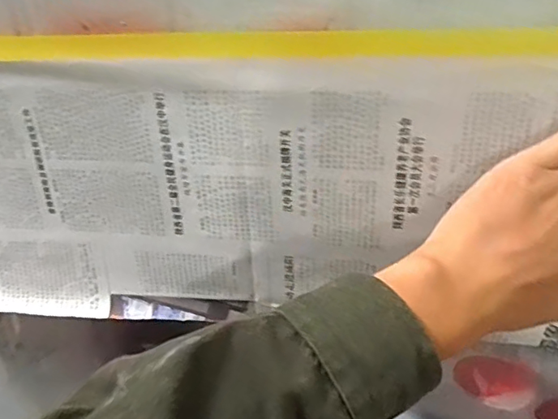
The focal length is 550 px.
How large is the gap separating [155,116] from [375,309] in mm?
175

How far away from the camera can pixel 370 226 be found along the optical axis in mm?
349

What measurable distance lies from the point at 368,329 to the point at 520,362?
6.93 inches

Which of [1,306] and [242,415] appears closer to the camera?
[242,415]

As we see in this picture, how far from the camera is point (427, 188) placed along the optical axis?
32.9 cm

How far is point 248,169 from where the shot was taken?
1.126ft

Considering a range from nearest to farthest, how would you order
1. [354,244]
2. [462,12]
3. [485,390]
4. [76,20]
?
[462,12], [76,20], [354,244], [485,390]

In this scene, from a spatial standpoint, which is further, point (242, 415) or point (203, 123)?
point (203, 123)

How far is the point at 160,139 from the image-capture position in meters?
0.342

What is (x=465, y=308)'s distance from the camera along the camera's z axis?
28.0cm

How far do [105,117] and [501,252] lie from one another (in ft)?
0.796

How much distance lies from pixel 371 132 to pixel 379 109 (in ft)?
0.049

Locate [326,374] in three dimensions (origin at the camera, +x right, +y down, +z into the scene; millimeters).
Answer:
(22, 76, 255)

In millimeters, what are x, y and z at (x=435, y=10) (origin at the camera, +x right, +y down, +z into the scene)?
(79, -100, 278)

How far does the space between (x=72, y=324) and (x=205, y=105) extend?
0.249 meters

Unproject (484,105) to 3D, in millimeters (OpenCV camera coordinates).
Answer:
(110, -56, 298)

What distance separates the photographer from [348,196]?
0.341 meters

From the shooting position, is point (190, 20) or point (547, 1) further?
point (190, 20)

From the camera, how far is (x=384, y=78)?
0.985 ft

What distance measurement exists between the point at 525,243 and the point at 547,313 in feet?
0.142

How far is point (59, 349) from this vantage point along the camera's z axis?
1.561 feet

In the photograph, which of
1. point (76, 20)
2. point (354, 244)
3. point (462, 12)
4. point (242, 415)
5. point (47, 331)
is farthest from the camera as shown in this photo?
point (47, 331)

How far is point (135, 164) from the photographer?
1.167 feet
